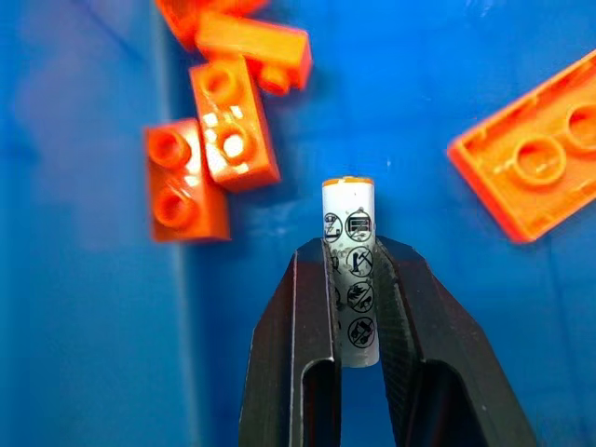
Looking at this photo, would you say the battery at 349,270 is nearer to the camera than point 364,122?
Yes.
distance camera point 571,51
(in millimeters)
From the lens, point 571,51 is about 113 millimeters away.
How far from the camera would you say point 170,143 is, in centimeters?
Point 170,143 appears at a camera distance of 10.8 centimeters.
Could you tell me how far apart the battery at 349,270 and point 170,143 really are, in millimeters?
The estimated distance from point 170,143 to the battery at 349,270 is 63 millimeters.
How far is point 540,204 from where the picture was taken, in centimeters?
The camera sees point 540,204 at a depth of 10.4 centimeters.
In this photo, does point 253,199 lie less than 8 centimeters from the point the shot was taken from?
No.
